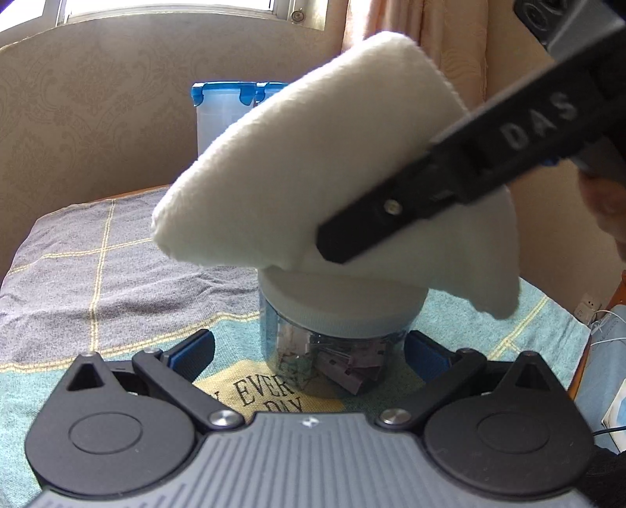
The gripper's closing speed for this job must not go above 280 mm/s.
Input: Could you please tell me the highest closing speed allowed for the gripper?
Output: 280 mm/s
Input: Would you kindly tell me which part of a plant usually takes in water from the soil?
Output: The roots
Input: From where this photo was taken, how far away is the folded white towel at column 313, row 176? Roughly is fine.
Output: 10 cm
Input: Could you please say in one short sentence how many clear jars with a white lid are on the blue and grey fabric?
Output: There is one clear jar with a white lid.
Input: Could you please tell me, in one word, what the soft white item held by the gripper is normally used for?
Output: Drying
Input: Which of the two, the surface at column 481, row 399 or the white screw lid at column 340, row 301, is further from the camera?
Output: the white screw lid at column 340, row 301
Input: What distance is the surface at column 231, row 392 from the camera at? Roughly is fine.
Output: 16 cm
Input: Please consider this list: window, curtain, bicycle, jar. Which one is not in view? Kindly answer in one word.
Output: Bicycle
